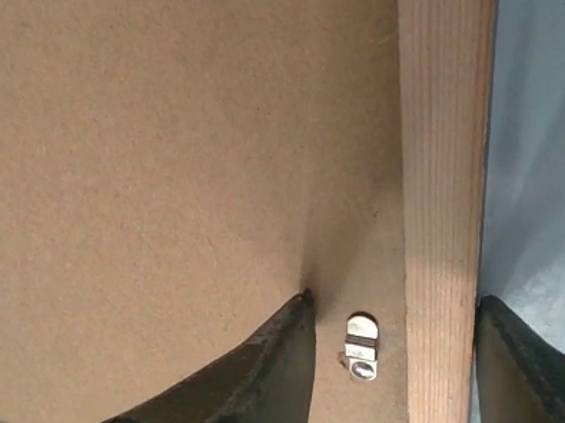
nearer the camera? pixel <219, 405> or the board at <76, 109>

pixel <219, 405>

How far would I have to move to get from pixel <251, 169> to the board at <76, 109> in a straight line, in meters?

0.042 meters

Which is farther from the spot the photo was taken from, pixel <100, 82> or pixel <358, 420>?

pixel <358, 420>

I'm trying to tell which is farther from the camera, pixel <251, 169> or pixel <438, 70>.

pixel <251, 169>

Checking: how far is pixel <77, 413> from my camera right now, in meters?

0.221 meters

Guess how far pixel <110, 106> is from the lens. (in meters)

0.149 meters

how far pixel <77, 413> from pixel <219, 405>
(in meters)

0.155 meters

